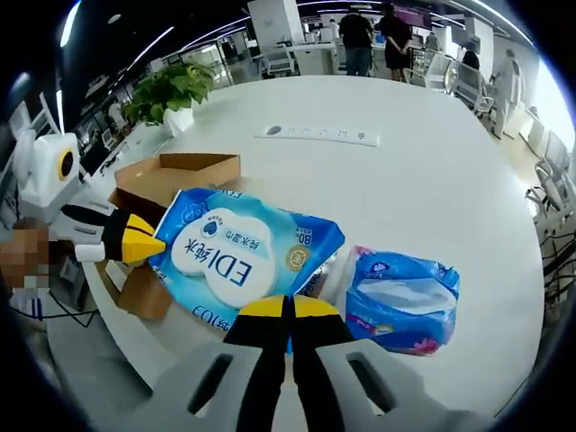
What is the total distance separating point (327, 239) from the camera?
5.06 inches

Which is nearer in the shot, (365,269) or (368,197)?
(365,269)

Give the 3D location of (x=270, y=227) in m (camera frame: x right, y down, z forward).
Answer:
(-0.014, 0.011, 0.148)

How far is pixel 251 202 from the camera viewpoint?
16.5 centimetres

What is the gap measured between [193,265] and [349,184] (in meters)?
0.251

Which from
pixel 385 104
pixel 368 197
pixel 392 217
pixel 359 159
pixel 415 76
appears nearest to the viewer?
pixel 392 217

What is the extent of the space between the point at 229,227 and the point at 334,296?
13.8 cm

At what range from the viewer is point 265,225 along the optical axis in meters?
0.151

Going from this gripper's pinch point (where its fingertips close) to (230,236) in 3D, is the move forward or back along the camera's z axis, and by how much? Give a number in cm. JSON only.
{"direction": "forward", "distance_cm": 2.3}

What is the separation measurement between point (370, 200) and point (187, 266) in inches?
9.90

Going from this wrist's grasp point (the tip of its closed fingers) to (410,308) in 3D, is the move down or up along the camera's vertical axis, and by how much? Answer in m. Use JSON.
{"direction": "down", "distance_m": 0.026}

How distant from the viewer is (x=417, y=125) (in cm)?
36.6

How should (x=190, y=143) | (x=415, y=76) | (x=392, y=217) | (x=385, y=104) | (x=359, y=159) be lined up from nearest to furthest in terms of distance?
(x=392, y=217) → (x=359, y=159) → (x=385, y=104) → (x=190, y=143) → (x=415, y=76)

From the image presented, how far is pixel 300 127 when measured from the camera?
429mm

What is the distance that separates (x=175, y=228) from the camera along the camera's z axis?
0.168 metres

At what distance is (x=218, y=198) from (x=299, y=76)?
2.954 ft

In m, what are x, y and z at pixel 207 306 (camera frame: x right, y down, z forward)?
(-0.061, 0.071, 0.121)

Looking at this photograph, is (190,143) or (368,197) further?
(190,143)

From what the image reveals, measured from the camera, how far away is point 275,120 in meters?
0.482

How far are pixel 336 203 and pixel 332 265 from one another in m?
0.096

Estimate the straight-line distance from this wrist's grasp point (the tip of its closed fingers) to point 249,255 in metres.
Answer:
0.047

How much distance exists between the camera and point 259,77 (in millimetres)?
3377

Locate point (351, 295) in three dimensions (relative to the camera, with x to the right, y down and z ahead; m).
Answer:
(0.056, 0.073, 0.149)

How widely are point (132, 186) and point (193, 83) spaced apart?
1.409ft

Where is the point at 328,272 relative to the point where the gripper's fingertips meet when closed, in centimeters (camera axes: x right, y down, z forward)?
(3.8, 1.6, 8.8)

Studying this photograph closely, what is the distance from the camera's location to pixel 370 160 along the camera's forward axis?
31.6 centimetres

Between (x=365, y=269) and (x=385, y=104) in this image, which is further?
(x=385, y=104)
